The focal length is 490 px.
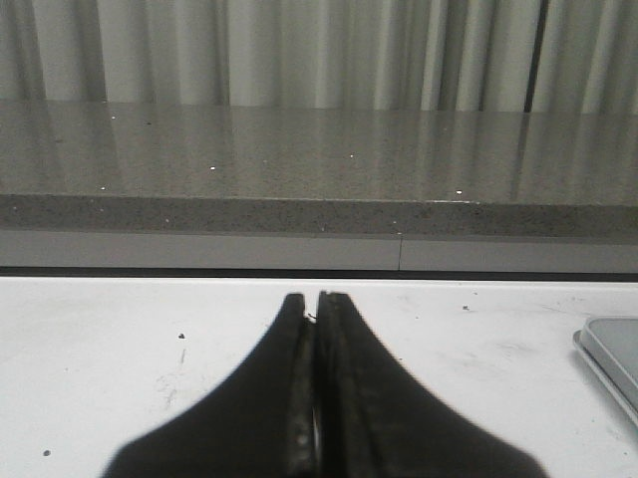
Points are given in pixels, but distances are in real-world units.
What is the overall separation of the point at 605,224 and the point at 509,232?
102 millimetres

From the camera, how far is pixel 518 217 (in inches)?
20.81

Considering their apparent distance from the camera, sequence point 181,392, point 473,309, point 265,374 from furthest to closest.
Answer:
point 473,309 → point 181,392 → point 265,374

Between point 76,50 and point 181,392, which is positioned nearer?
point 181,392

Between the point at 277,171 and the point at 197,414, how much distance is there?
1.820 ft

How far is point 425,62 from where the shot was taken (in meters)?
1.102

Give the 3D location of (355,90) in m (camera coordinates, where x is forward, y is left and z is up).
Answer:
(1.149, -0.083, 0.298)

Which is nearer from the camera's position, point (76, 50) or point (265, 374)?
point (265, 374)

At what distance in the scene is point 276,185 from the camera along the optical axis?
0.561 m

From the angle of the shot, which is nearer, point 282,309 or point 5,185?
point 282,309

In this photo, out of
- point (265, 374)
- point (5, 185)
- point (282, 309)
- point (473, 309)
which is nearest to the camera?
point (265, 374)

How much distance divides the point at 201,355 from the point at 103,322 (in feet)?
0.372

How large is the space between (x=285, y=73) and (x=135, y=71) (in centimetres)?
33.1

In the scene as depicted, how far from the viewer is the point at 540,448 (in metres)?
0.335

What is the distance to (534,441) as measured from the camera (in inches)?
13.40

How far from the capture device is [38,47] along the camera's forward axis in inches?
42.04

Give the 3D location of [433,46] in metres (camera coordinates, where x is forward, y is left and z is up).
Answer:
(1.079, -0.248, 0.375)

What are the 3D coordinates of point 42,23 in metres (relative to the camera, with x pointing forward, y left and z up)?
(1.035, 0.583, 0.407)

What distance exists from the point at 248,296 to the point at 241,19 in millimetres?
727

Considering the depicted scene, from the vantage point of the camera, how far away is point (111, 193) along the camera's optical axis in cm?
52.2

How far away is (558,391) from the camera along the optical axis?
389 millimetres

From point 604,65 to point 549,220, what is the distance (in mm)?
767

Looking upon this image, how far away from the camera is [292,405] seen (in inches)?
2.74
